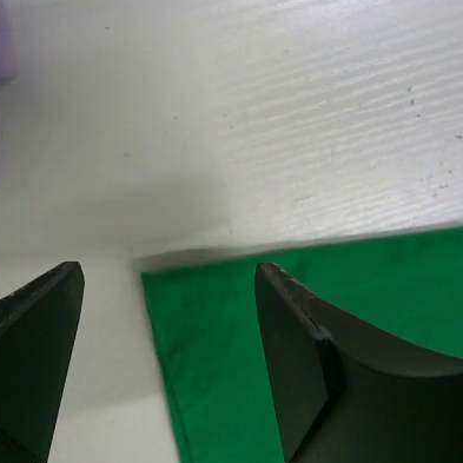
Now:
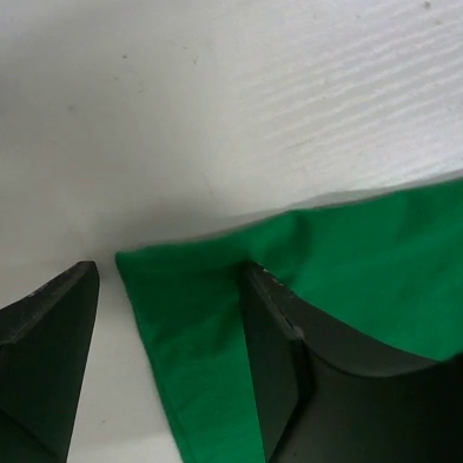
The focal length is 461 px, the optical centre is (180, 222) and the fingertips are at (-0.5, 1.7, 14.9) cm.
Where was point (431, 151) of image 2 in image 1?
[406, 211]
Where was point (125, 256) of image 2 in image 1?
[147, 275]
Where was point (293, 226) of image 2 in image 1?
[294, 261]
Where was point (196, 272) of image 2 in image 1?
[209, 293]
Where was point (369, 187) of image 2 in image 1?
[355, 234]
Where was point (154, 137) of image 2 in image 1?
[190, 185]
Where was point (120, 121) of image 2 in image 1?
[164, 169]
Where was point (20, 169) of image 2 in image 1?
[72, 201]
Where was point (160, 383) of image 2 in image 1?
[169, 383]
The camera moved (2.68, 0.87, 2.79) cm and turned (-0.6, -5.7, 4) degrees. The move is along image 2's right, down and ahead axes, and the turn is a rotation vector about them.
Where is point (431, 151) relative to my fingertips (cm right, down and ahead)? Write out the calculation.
Same point in image 1: (406, 211)
Lens distortion: small
Corrected for the turn = (406, 211) rotated by (0.6, 5.7, -4) degrees = (465, 187)
Parallax in y = 187 − 151 = 36 px
Pixels from centre = 187 − 222 = -35 px
Depth = (focal length × move down − pixels from centre × move ahead) / parallax = (461 × 0.87 − (-35) × 2.79) / 36 = (401.07 − (-97.65)) / 36 = 498.72 / 36 = 13.9 cm
Right of the camera = (x − centre x) × depth / focal length = (431 − 180) × 13.9 / 461 = 7.6 cm
Down from the camera = (y − centre y) × depth / focal length = (151 − 222) × 13.9 / 461 = -2.1 cm
From the fingertips = (right, down, depth) − fingertips = (7.6, -2.1, 13.9) − (-0.5, 1.7, 14.9) = (8.1, -3.8, -1.0) cm
Between the fingers? no
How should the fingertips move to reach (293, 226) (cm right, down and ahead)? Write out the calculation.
Same point in image 1: (294, 261)
Lens distortion: small
Corrected for the turn = (294, 261) rotated by (0.6, 5.7, -4) degrees = (346, 247)
Parallax in x = 346 − 293 = 53 px
Pixels from centre = 346 − 180 = 166 px
Depth = (focal length × move right − pixels from centre × move ahead) / parallax = (461 × 2.68 − 166 × 2.79) / 53 = (1235.48 − 463.14) / 53 = 772.34 / 53 = 14.6 cm
Right of the camera = (x − centre x) × depth / focal length = (293 − 180) × 14.6 / 461 = 3.6 cm
Down from the camera = (y − centre y) × depth / focal length = (226 − 222) × 14.6 / 461 = 0.1 cm
From the fingertips = (right, down, depth) − fingertips = (3.6, 0.1, 14.6) − (-0.5, 1.7, 14.9) = (4.1, -1.6, -0.3) cm
Between the fingers? maybe
